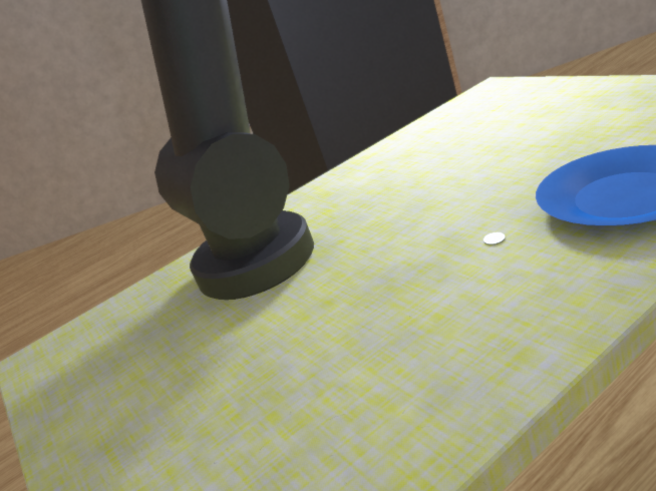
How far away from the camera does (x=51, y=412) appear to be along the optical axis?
0.587m

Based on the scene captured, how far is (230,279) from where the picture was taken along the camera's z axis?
0.646 m

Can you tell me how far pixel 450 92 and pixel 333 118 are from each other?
1.468 feet

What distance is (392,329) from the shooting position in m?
0.528

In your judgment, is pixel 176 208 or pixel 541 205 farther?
pixel 176 208

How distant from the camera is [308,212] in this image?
2.642 ft

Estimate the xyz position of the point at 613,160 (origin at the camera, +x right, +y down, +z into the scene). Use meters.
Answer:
(0.292, -0.087, 0.634)

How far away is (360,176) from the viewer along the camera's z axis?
0.856 metres

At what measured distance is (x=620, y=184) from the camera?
604mm

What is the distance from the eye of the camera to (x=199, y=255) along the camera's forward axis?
711mm

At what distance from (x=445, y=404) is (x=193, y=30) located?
15.99 inches

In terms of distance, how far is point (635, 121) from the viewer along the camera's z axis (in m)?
0.725

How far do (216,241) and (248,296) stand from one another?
2.70 inches

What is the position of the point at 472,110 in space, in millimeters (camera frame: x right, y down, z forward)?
(222, -207, 943)

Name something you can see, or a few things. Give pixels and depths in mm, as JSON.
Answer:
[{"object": "plate", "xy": [628, 185], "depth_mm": 598}]

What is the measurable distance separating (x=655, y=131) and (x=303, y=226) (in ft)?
1.328

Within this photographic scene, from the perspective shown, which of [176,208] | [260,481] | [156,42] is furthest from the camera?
[176,208]
